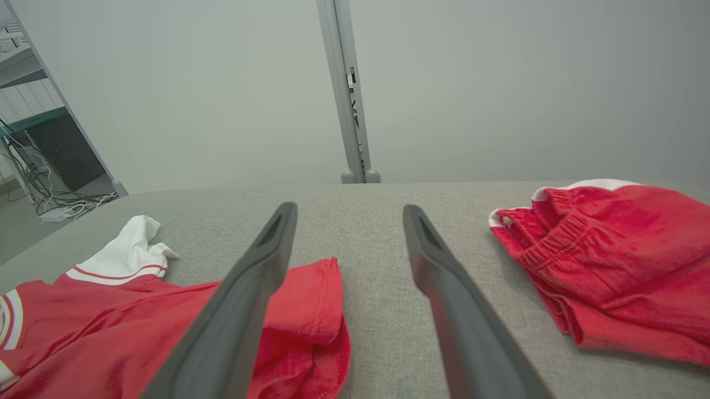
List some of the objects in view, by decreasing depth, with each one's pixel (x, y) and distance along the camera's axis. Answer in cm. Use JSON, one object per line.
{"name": "white power strip", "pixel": [54, 215], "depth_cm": 151.9}
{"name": "red garment", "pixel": [84, 334], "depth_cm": 20.3}
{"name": "red garment", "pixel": [615, 264], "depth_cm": 15.9}

